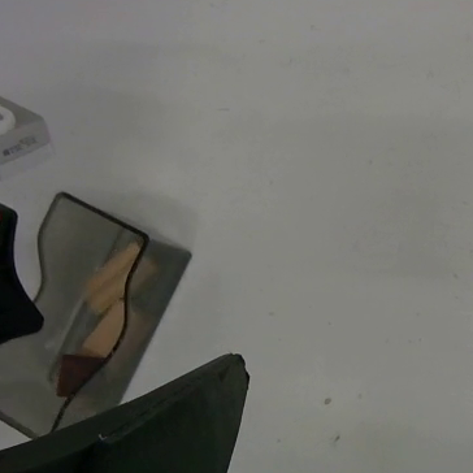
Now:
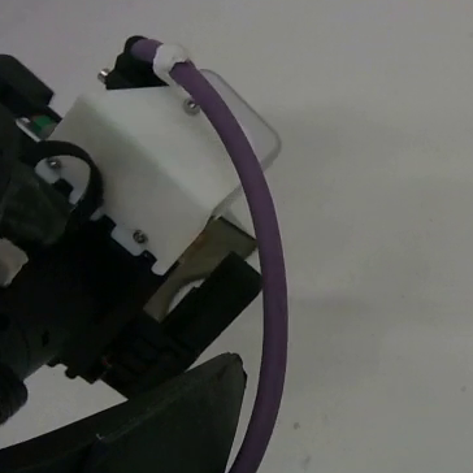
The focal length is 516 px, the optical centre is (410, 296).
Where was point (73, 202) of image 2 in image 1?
moved
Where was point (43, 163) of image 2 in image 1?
moved
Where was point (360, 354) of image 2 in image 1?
[403, 332]
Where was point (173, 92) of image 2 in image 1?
moved
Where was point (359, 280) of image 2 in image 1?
[408, 250]
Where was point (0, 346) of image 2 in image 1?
moved
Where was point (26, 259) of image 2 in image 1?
moved
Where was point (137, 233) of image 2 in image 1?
moved
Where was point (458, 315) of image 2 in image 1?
out of view
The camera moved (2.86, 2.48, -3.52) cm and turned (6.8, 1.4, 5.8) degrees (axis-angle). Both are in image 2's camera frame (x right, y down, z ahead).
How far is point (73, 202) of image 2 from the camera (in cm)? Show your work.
Match in image 1: it moved, so can't triangulate
Depth ~ 19.6 cm
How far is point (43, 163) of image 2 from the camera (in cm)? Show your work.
Match in image 1: it moved, so can't triangulate
Depth ~ 19.0 cm
